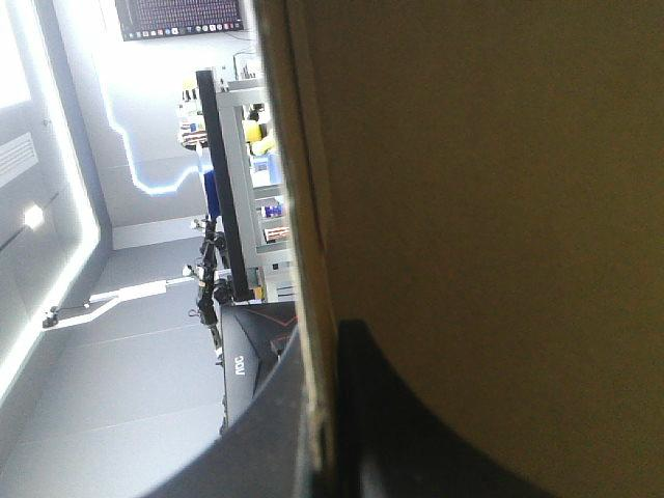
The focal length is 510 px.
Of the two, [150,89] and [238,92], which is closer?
[238,92]

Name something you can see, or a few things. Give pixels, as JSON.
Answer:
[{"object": "board", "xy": [498, 208]}]

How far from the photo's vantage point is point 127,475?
2.714 meters

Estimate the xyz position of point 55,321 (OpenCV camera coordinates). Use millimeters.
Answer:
(-1049, 377, 1996)

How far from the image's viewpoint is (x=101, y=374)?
3306 mm

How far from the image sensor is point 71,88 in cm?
410.0

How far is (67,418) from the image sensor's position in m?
3.021

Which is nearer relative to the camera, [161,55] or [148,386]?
[148,386]

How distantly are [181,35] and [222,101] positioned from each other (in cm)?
307.3

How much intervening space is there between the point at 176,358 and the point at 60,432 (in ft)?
2.489

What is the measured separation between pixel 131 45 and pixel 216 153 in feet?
10.284

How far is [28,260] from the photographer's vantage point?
3364mm

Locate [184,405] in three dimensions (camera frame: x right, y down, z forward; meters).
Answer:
(-0.860, 1.090, 3.095)

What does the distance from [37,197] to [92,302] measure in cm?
192.6

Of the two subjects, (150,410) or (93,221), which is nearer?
(150,410)

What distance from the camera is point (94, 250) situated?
4.152m

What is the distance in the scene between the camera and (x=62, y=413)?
3058mm

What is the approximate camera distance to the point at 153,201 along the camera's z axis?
4563mm
